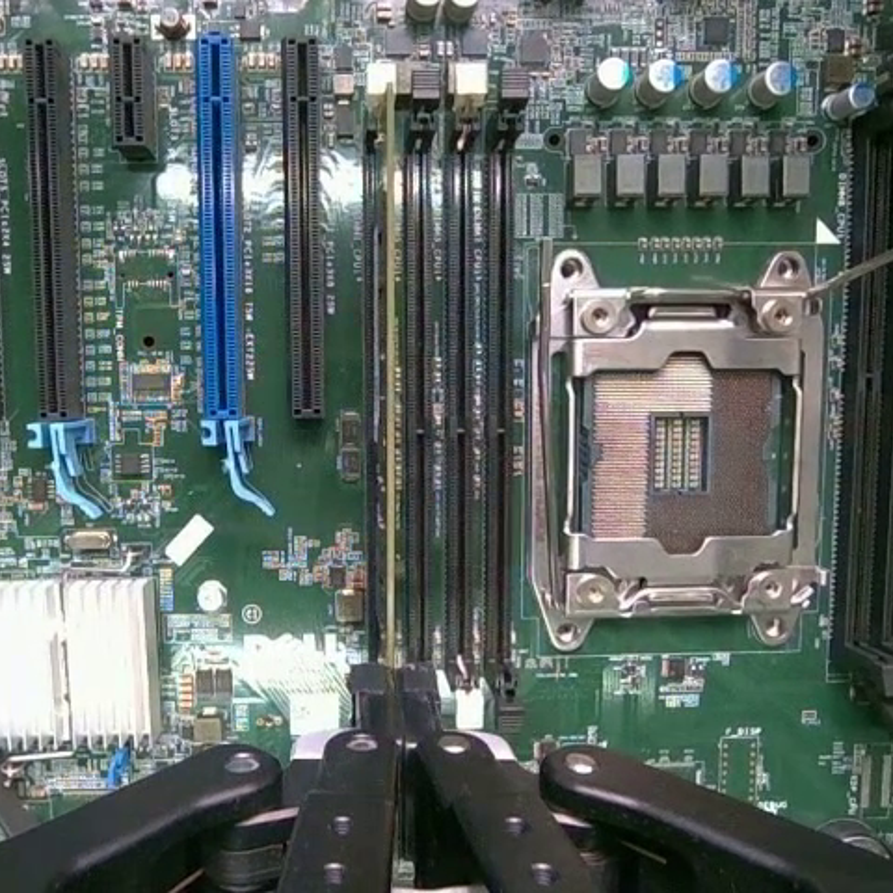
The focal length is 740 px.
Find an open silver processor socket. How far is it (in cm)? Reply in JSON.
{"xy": [681, 454], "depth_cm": 18.9}
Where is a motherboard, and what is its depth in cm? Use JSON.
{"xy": [168, 373], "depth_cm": 18.7}
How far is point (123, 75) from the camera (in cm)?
17.3
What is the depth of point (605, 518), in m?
0.189
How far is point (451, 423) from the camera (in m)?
0.187
